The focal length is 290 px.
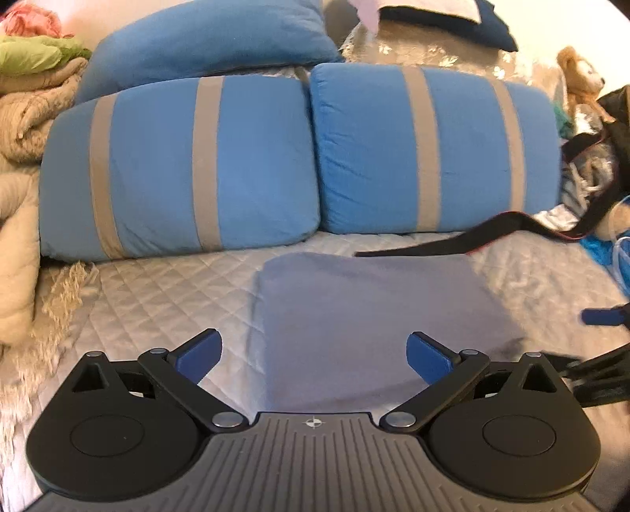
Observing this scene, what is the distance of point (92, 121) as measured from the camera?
392 millimetres

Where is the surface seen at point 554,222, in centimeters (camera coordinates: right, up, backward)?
(53.0, 9.3, -47.6)

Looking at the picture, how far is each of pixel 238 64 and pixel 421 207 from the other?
18.53 inches

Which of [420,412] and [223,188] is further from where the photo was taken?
[223,188]

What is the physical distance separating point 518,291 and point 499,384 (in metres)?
0.410

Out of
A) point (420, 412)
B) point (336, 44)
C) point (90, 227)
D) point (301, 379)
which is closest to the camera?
point (420, 412)

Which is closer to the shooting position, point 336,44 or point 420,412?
point 420,412

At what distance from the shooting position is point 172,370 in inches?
3.16

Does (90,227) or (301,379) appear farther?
(90,227)

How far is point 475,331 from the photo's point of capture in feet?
1.009

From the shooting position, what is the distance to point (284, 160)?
1.588 ft

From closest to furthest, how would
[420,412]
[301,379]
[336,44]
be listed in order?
[420,412] → [301,379] → [336,44]

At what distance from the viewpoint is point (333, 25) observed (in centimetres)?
53.9

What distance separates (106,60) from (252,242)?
593 mm

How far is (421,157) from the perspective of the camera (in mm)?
479

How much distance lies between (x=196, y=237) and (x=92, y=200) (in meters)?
0.224

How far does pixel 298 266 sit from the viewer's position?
0.416 meters

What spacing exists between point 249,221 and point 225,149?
13.3cm

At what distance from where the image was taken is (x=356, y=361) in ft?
0.927

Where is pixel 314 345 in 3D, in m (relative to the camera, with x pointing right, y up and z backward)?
(0.001, -0.086, -0.306)

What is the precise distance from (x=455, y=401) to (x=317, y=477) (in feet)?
0.148

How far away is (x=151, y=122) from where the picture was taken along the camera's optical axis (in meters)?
0.420

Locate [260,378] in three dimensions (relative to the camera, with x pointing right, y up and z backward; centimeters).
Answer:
(-5.8, -12.4, -30.3)
